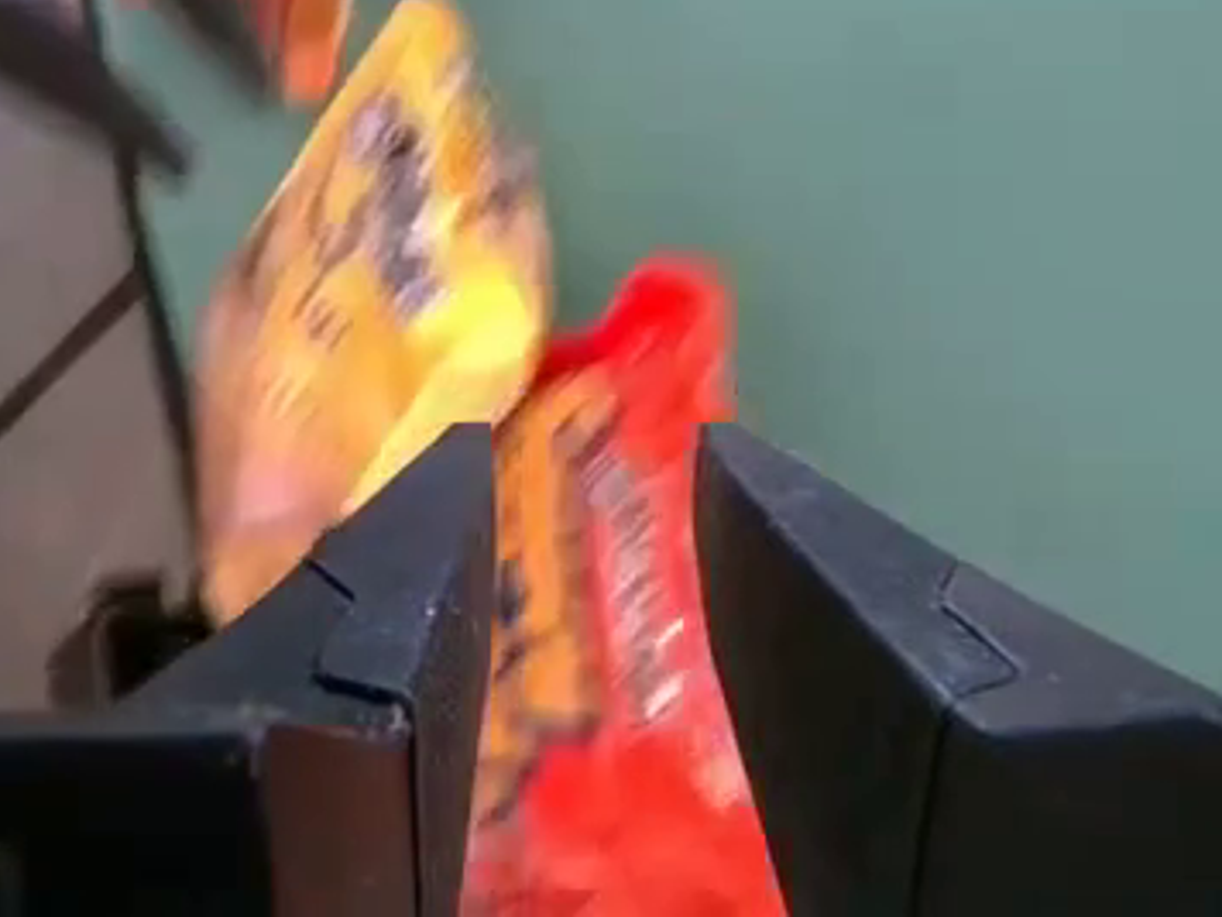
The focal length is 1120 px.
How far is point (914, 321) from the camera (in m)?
0.230
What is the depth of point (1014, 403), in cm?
21.5
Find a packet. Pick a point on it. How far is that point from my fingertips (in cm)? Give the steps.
Where the fingertips would meet: at (621, 492), depth ≈ 10.9 cm
Packet: at (375, 314), depth ≈ 24.1 cm
Forward = object depth - fingertip depth = 24.1 - 10.9 = 13.2 cm
Right of the fingertips ≈ -4.0 cm
Down from the fingertips ≈ -1.6 cm
Total distance = sqrt(forward^2 + right^2 + down^2) = sqrt(13.2^2 + (-4.0)^2 + (-1.6)^2) = 13.9 cm
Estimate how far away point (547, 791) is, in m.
0.205
